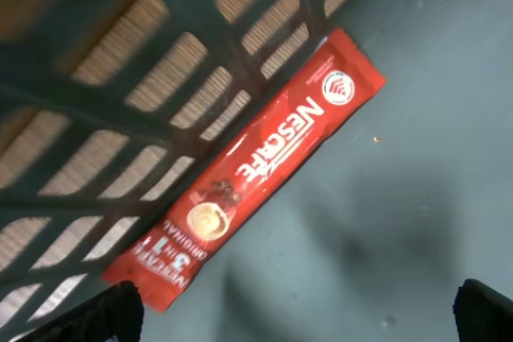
**Operator here: in the gripper camera, should I jog up or down to aim at the basket located at 156,115?
A. down
B. up**
B.

**Exercise: find the lateral displacement from the fingertips to the red Nescafe sachet located at 252,171.
A. right: 21 millimetres
B. left: 21 millimetres**
B.

**Is the basket located at 156,115 to your left, gripper-wise?
A. Yes
B. No**
A.

**If we only count the gripper's forward direction, how far is the basket located at 156,115 from the fingertips?
A. 70 millimetres
B. 37 millimetres**
B.

**Forward distance along the tool axis, fingertips to the red Nescafe sachet located at 252,171?
A. 72 millimetres
B. 38 millimetres**
A.

